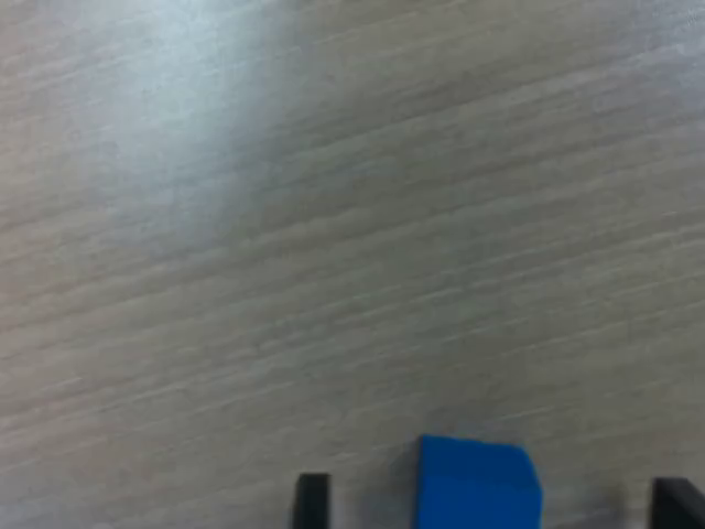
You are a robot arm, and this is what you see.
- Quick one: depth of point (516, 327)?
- 16.4 cm
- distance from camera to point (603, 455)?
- 16.5 cm
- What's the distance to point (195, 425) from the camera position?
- 17.2 cm
